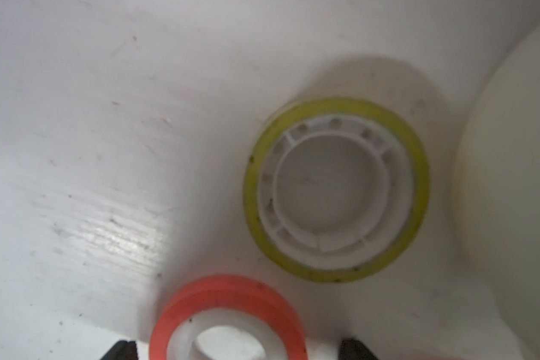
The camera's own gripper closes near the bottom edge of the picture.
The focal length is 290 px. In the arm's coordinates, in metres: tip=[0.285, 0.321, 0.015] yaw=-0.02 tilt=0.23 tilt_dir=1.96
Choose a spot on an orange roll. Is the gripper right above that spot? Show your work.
Orange roll: pixel (180, 318)
Where the gripper would land: (238, 342)
Offset right in the picture ≈ -0.018 m
Offset up in the picture ≈ 0.013 m
Picture right, in the arm's axes = (cos(yaw), sin(yaw)) = (cos(-0.02), sin(-0.02)) = (1.000, -0.020)
Picture up, in the arm's axes = (-sin(yaw), cos(yaw)) = (0.020, 1.000)
Move = offset right × picture right + offset up × picture up = -0.018 × (1.000, -0.020) + 0.013 × (0.020, 1.000) = (-0.018, 0.013) m
New position = tip + move = (0.285, 0.321) + (-0.018, 0.013) = (0.267, 0.334) m
Distance to move = √((-0.018)² + 0.013²) = 0.022 m
Lined up (within 0.02 m)? 0.022 ≥ 0.02, so no
